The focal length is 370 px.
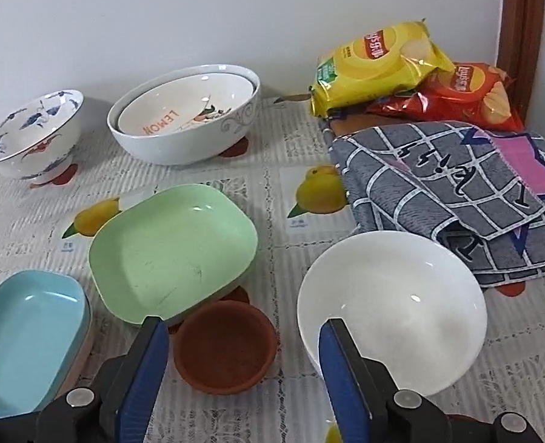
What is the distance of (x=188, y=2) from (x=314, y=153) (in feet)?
0.932

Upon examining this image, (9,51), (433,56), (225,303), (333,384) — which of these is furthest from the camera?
(9,51)

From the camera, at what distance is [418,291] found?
9.99 inches

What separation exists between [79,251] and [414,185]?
0.333m

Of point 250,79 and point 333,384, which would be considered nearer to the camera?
point 333,384

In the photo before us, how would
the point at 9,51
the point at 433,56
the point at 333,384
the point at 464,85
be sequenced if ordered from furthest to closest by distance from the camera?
the point at 9,51, the point at 464,85, the point at 433,56, the point at 333,384

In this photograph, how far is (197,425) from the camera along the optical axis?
23.1cm

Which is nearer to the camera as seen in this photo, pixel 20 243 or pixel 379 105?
pixel 20 243

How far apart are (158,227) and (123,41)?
1.035 feet

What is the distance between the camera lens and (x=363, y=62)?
1.396ft

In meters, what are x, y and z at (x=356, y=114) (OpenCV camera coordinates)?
(0.111, -0.139, 0.470)

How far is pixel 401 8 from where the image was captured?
18.88 inches

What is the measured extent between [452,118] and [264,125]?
24.7cm

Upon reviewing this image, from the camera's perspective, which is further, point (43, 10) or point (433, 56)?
point (43, 10)

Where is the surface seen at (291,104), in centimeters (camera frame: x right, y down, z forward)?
(3.0, -17.1, 53.0)

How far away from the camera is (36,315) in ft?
0.963

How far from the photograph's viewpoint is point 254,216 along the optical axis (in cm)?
37.1

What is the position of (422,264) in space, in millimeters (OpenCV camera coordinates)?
(108, 30, 251)

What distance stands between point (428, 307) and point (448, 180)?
0.143 m

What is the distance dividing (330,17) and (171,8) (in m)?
0.229

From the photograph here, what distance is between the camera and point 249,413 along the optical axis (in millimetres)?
235

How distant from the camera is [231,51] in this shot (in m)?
0.515

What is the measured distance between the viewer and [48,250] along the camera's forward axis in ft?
1.203
